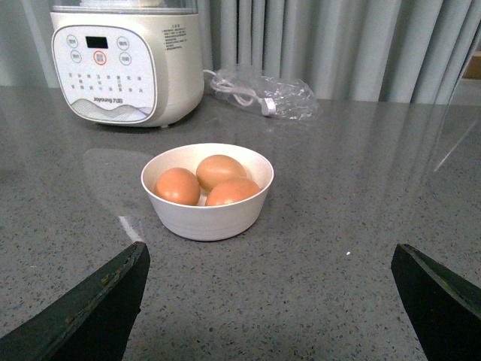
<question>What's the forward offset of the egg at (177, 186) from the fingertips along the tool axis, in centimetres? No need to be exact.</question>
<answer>15 centimetres more.</answer>
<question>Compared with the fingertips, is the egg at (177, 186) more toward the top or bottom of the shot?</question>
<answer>The egg at (177, 186) is nearer the top of the shot than the fingertips.</answer>
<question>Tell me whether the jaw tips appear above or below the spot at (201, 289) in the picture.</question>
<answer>In the picture, the jaw tips are above the spot at (201, 289).</answer>
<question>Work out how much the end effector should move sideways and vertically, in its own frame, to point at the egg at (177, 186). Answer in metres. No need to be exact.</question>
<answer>It's 0.06 metres left and 0.06 metres down.</answer>
